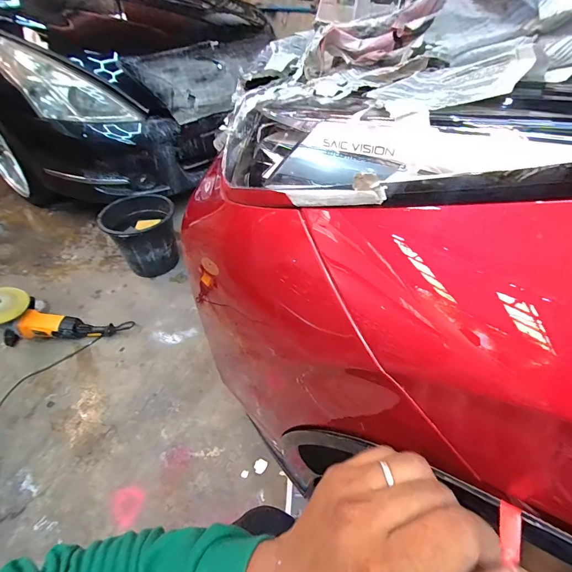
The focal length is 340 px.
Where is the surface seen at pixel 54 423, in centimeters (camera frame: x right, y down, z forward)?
(-73.9, 44.0, 107.0)

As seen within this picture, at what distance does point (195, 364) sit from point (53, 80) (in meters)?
1.527

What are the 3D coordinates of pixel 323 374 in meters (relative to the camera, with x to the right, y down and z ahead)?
(0.095, 0.225, 0.857)

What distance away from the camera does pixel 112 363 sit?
4.042ft

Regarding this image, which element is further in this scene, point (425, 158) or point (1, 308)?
point (1, 308)

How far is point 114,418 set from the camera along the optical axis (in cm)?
108.4

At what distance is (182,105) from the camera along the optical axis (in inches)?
64.25

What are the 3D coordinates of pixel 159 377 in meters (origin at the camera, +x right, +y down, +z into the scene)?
(-0.444, 0.321, 1.179)

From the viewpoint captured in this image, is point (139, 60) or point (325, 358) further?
point (139, 60)

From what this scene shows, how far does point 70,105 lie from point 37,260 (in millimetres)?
775

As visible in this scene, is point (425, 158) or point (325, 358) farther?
point (325, 358)

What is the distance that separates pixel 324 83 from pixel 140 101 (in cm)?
169.4

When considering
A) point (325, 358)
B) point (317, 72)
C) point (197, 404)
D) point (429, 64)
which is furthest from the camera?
point (197, 404)

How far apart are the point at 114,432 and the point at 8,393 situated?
16.72 inches

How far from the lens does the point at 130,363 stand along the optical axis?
123.6 centimetres

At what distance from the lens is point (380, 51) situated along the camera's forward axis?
0.281 m

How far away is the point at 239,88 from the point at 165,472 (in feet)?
3.269

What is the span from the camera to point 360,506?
0.183 metres

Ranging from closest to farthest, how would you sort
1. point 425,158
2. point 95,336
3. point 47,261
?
point 425,158
point 95,336
point 47,261

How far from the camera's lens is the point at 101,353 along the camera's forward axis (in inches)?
49.42

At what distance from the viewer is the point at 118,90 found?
1.619 meters

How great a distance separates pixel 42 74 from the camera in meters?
1.564

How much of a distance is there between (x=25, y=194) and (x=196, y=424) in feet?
5.566
